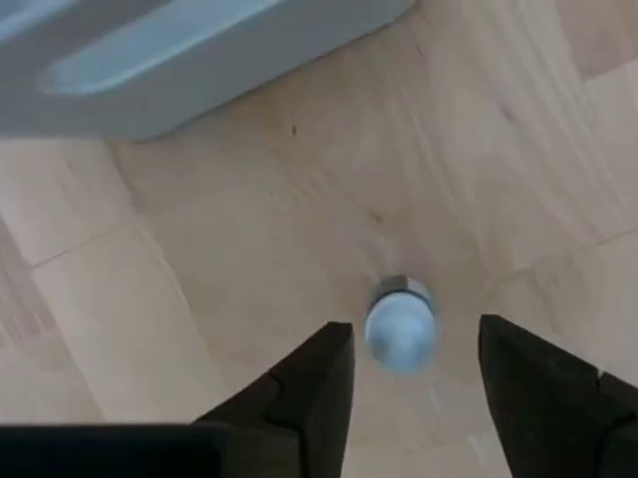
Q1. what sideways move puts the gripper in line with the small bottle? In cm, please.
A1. The lateral move that lines the hand up with the small bottle is 0.4cm left.

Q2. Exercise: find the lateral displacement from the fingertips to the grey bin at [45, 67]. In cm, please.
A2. The sideways correction needed to align the end effector with the grey bin is 6.2cm left.

